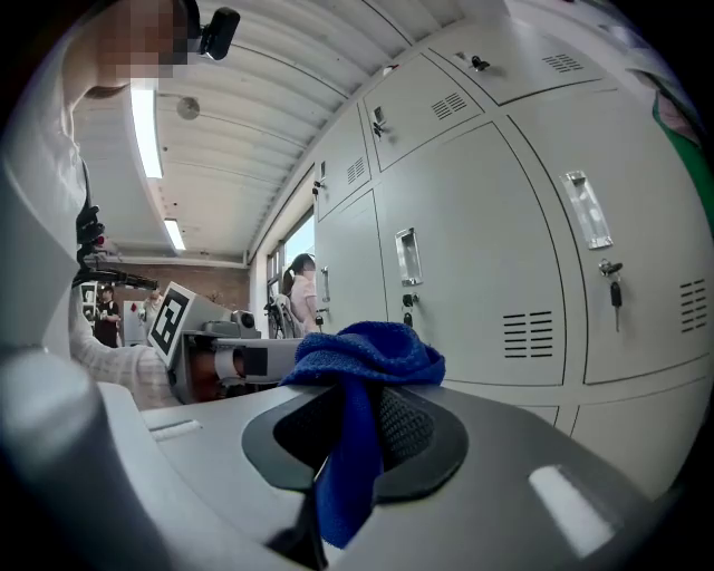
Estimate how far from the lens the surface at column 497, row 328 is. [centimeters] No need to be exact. 19 centimeters.
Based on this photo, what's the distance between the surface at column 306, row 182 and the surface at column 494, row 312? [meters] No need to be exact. 2.21 meters.
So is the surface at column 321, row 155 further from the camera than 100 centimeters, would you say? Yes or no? No.
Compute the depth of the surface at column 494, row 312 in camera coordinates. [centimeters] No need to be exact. 20 centimeters.
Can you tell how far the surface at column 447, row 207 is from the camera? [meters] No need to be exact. 0.25 meters.
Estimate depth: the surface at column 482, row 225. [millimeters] 210 millimeters.
